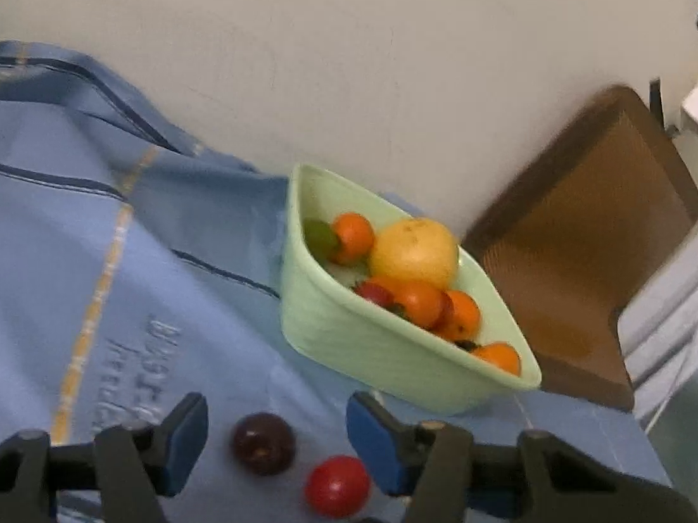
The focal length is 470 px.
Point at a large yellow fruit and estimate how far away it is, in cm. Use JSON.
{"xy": [412, 249], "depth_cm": 31.6}
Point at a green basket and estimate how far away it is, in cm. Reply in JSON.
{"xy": [331, 326], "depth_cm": 22.7}
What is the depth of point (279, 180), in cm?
35.5
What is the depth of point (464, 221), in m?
0.432
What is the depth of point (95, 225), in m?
0.226
